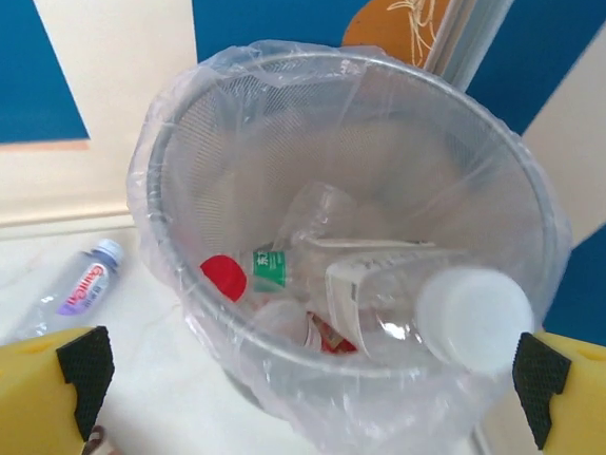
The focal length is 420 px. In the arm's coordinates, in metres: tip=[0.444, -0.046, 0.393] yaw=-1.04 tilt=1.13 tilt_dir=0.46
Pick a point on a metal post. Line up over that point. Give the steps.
Metal post: at (489, 1)
Spot straight below the gripper: below the image
Error right in the image ≈ 0.179 m
Error up in the image ≈ 0.360 m
Image right, in the arm's axes = (cos(yaw), sin(yaw)) = (cos(-1.04), sin(-1.04)) = (0.506, -0.862)
Image up, in the arm's axes = (-sin(yaw), cos(yaw)) = (0.862, 0.506)
Move = error right * image right + error up * image up = 0.179 * (0.506, -0.862) + 0.360 * (0.862, 0.506) = (0.401, 0.028) m
Goal = tip + move = (0.444, -0.046) + (0.401, 0.028) = (0.845, -0.018) m
Distance to move = sqrt(0.401^2 + 0.028^2) = 0.402 m
Lined up before moving (within 0.02 m)? 0.402 >= 0.02, so no
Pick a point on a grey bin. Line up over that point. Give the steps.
Grey bin: at (320, 63)
Spot straight below the gripper: below the image
Error right in the image ≈ 0.021 m
Error up in the image ≈ 0.267 m
Image right, in the arm's axes = (cos(yaw), sin(yaw)) = (cos(-1.04), sin(-1.04)) = (0.506, -0.862)
Image up, in the arm's axes = (-sin(yaw), cos(yaw)) = (0.862, 0.506)
Move = error right * image right + error up * image up = 0.021 * (0.506, -0.862) + 0.267 * (0.862, 0.506) = (0.241, 0.117) m
Goal = tip + move = (0.444, -0.046) + (0.241, 0.117) = (0.685, 0.071) m
Distance to move = sqrt(0.241^2 + 0.117^2) = 0.268 m
Lined up before moving (within 0.02 m)? 0.268 >= 0.02, so no
